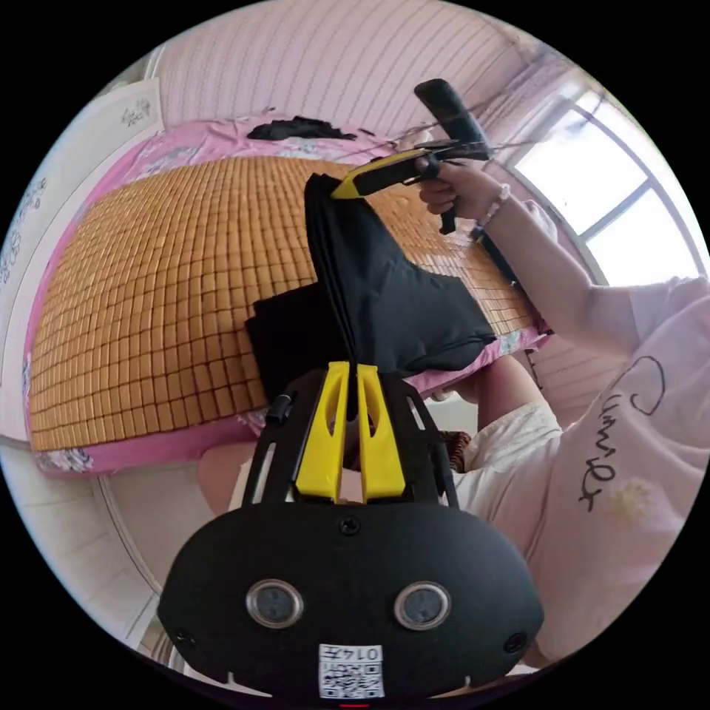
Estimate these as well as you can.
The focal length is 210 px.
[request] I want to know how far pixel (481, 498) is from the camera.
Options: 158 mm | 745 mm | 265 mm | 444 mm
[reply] 265 mm
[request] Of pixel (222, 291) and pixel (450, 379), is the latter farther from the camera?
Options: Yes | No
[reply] Yes
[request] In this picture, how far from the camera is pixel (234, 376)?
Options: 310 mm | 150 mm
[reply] 310 mm
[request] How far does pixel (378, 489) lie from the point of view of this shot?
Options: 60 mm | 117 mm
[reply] 60 mm
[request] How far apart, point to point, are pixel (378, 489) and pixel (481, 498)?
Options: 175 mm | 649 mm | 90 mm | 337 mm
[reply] 337 mm
